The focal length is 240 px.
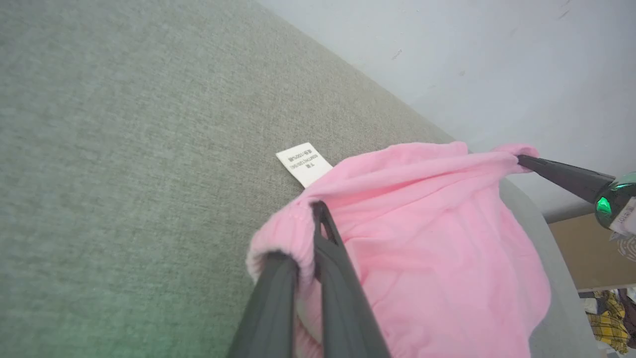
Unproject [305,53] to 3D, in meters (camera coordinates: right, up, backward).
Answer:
(-0.010, 0.109, -0.225)

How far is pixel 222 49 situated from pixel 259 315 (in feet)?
0.526

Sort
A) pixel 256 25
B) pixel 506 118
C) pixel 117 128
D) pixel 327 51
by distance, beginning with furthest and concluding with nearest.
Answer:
1. pixel 506 118
2. pixel 327 51
3. pixel 256 25
4. pixel 117 128

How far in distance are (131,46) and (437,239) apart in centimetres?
21.5

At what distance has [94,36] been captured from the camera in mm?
114

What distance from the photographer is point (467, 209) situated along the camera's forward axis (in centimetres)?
20.7

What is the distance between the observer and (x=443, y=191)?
193mm

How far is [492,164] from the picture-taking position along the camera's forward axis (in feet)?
0.764

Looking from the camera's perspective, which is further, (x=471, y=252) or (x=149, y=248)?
(x=471, y=252)

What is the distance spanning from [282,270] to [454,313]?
13.3 centimetres

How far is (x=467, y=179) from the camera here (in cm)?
21.5

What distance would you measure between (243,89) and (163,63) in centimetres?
4.3

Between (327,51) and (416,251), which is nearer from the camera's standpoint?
(416,251)

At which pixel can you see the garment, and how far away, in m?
(437, 248), 0.164 m

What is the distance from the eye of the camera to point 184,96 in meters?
0.126

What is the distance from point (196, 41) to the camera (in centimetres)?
15.0

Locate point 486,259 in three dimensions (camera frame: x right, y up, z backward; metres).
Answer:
(0.130, -0.067, -0.186)

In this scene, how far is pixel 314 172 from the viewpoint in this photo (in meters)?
0.149
